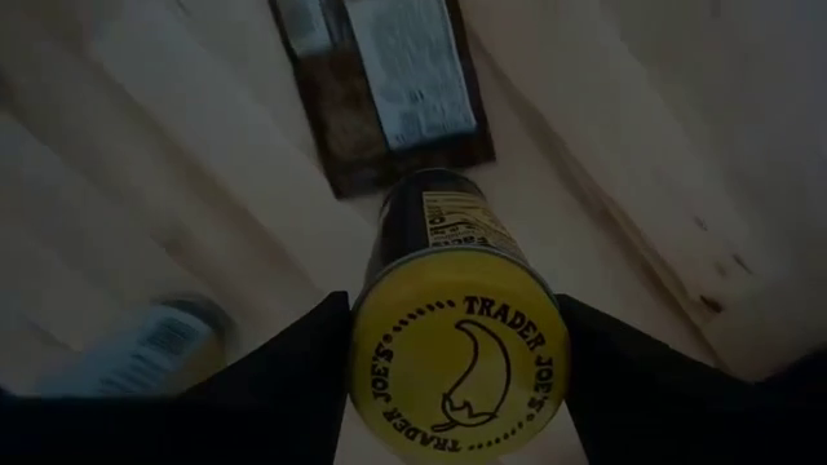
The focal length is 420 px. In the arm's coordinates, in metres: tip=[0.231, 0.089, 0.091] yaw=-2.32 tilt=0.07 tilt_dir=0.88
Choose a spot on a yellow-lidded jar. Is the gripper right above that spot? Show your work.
Yellow-lidded jar: pixel (452, 355)
Going straight down, the gripper lands at: (456, 305)
Offset right in the picture ≈ -0.001 m
Offset up in the picture ≈ 0.003 m
Picture right, in the arm's axes = (cos(yaw), sin(yaw)) = (cos(-2.32), sin(-2.32)) = (-0.681, -0.732)
Picture up, in the arm's axes = (-sin(yaw), cos(yaw)) = (0.732, -0.681)
Move = offset right × picture right + offset up × picture up = -0.001 × (-0.681, -0.732) + 0.003 × (0.732, -0.681) = (0.003, -0.001) m
Goal = tip + move = (0.231, 0.089) + (0.003, -0.001) = (0.234, 0.088) m
Length of the move = √(0.003² + (-0.001)²) = 0.003 m
Lined up (within 0.02 m)? 0.003 < 0.02, so yes
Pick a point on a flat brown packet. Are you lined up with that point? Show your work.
Flat brown packet: pixel (389, 91)
Going straight down, the gripper lands at: (456, 305)
Offset right in the picture ≈ -0.029 m
Offset up in the picture ≈ 0.050 m
Picture right, in the arm's axes = (cos(yaw), sin(yaw)) = (cos(-2.32), sin(-2.32)) = (-0.681, -0.732)
Picture up, in the arm's axes = (-sin(yaw), cos(yaw)) = (0.732, -0.681)
Move = offset right × picture right + offset up × picture up = -0.029 × (-0.681, -0.732) + 0.050 × (0.732, -0.681) = (0.056, -0.013) m
Goal = tip + move = (0.231, 0.089) + (0.056, -0.013) = (0.287, 0.076) m
Length of the move = √(0.056² + (-0.013)²) = 0.057 m
Lined up (within 0.02 m)? 0.057 ≥ 0.02, so no
